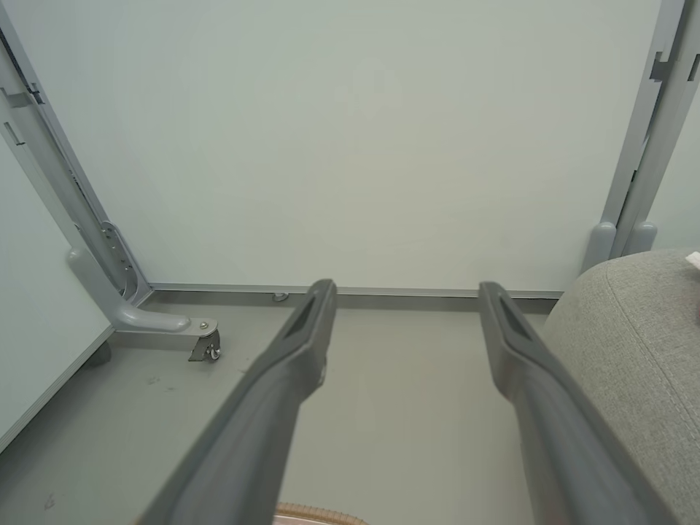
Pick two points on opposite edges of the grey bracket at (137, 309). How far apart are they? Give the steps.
Real span ≈ 28.6 cm
Edge pixels: (77, 277), (219, 354)
Span in pixels = √((219 − 77)² + (354 − 277)²) = 162 px
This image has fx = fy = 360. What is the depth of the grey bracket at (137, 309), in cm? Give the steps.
Distance from the camera = focal length × real span ÷ span in pixels = 360 × 28.6 ÷ 162 = 63.6 cm
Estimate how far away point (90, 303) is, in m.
0.651
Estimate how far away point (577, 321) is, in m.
0.363
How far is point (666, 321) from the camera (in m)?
0.291
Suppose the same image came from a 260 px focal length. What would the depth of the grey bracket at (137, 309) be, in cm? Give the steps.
Distance from the camera = focal length × real span ÷ span in pixels = 260 × 28.6 ÷ 162 = 45.9 cm
